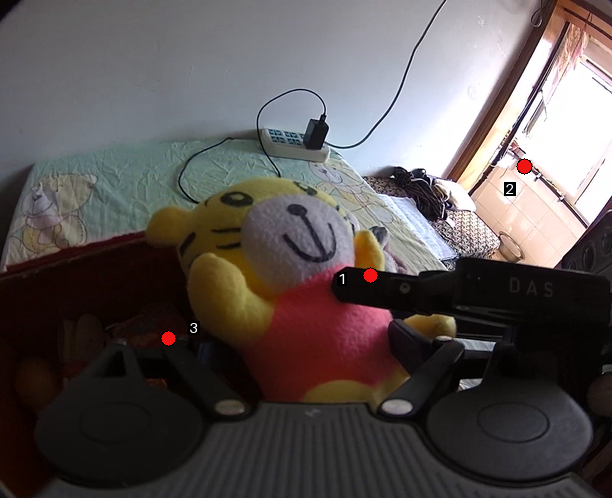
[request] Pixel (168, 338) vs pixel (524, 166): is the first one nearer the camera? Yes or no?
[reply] Yes.
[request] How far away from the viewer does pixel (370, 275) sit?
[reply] 14.0 cm.
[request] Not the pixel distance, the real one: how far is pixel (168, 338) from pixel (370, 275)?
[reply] 19.0 cm.
